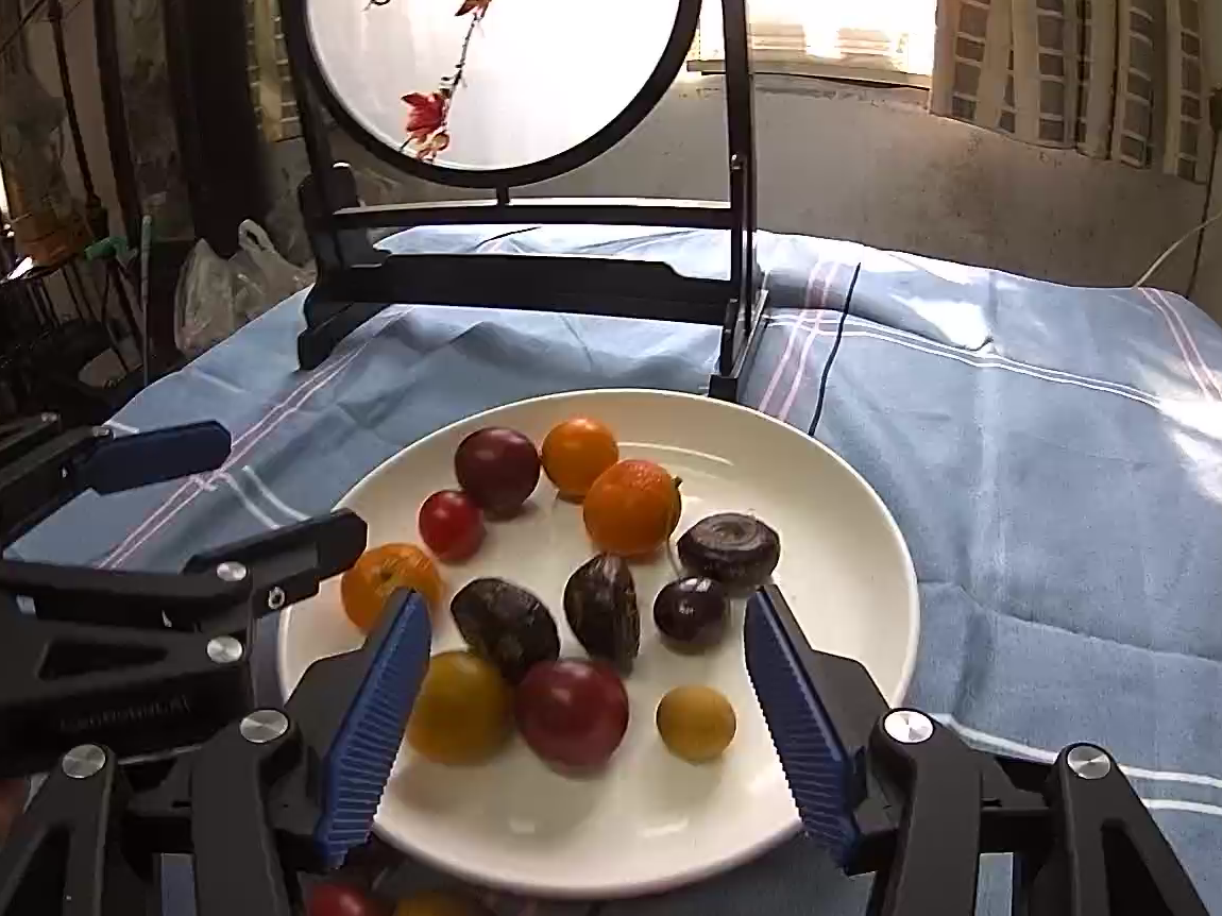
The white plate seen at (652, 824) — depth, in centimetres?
Approximately 18.6 cm.

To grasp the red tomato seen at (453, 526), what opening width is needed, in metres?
0.030 m, roughly.

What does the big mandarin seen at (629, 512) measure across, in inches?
About 1.7 in.

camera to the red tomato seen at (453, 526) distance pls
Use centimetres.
Somewhere near 28.7 cm.

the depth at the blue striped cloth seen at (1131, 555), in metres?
The camera is 0.245 m from the blue striped cloth seen at (1131, 555).

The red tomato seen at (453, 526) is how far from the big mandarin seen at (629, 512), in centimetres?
I get 7.9 cm.

